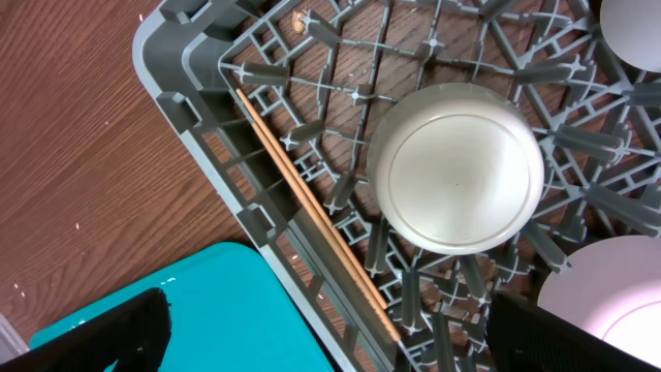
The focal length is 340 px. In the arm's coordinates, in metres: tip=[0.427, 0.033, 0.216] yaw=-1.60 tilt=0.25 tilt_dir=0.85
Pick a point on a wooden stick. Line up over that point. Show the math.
Wooden stick: at (296, 184)
Where the gripper would land: (368, 184)
Offset right in the picture: about -0.069 m
Offset up in the picture: about -0.021 m
Picture right, in the arm's axes = (cos(yaw), sin(yaw)) = (cos(-1.60), sin(-1.60)) = (-0.029, -1.000)
Picture up, in the arm's axes = (-sin(yaw), cos(yaw)) = (1.000, -0.029)
Move = offset right * picture right + offset up * picture up = -0.069 * (-0.029, -1.000) + (-0.021) * (1.000, -0.029) = (-0.019, 0.070) m
Goal = tip + move = (0.427, 0.033) + (-0.019, 0.070) = (0.408, 0.103) m
Distance to move = sqrt((-0.019)^2 + 0.070^2) = 0.073 m
Lined up before the move (within 0.02 m)? 0.073 >= 0.02, so no
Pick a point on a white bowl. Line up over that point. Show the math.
White bowl: at (455, 165)
Where the gripper would land: (368, 184)
Offset right in the picture: about 0.052 m
Offset up in the picture: about 0.018 m
Picture right, in the arm's axes = (cos(yaw), sin(yaw)) = (cos(-1.60), sin(-1.60)) = (-0.029, -1.000)
Picture up, in the arm's axes = (-sin(yaw), cos(yaw)) = (1.000, -0.029)
Move = offset right * picture right + offset up * picture up = 0.052 * (-0.029, -1.000) + 0.018 * (1.000, -0.029) = (0.016, -0.053) m
Goal = tip + move = (0.427, 0.033) + (0.016, -0.053) = (0.443, -0.020) m
Distance to move = sqrt(0.016^2 + (-0.053)^2) = 0.055 m
Lined up before the move (within 0.02 m)? 0.055 >= 0.02, so no
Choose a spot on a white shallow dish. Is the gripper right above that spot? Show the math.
White shallow dish: at (602, 296)
Where the gripper would land: (368, 184)
Offset right in the picture: about 0.149 m
Offset up in the picture: about -0.062 m
Picture right, in the arm's axes = (cos(yaw), sin(yaw)) = (cos(-1.60), sin(-1.60)) = (-0.029, -1.000)
Picture up, in the arm's axes = (-sin(yaw), cos(yaw)) = (1.000, -0.029)
Move = offset right * picture right + offset up * picture up = 0.149 * (-0.029, -1.000) + (-0.062) * (1.000, -0.029) = (-0.066, -0.147) m
Goal = tip + move = (0.427, 0.033) + (-0.066, -0.147) = (0.361, -0.114) m
Distance to move = sqrt((-0.066)^2 + (-0.147)^2) = 0.161 m
Lined up (within 0.02 m)? 0.161 >= 0.02, so no
